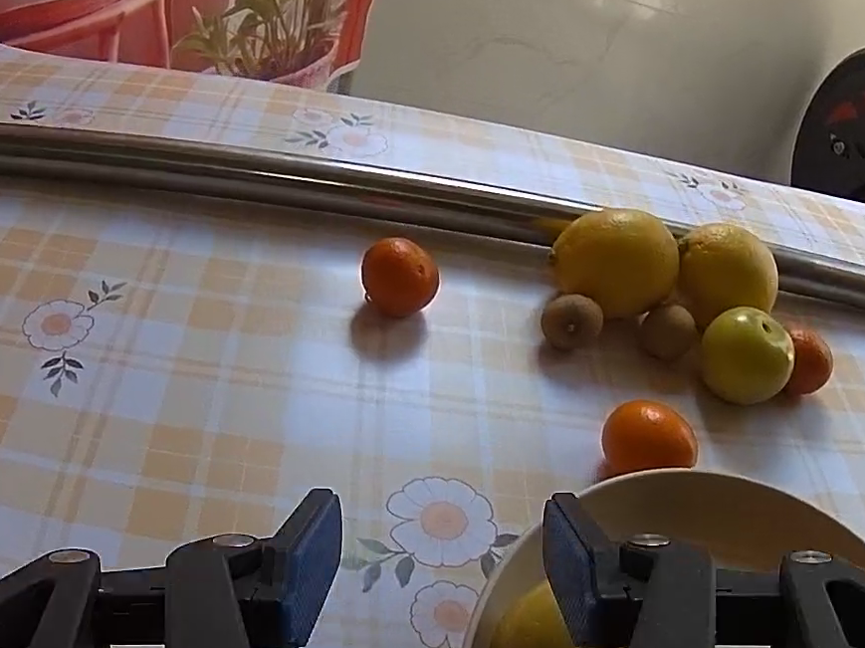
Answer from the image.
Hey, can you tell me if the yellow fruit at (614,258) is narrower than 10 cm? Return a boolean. true
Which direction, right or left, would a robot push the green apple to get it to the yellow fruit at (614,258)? left
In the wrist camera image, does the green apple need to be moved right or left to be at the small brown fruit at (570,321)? left
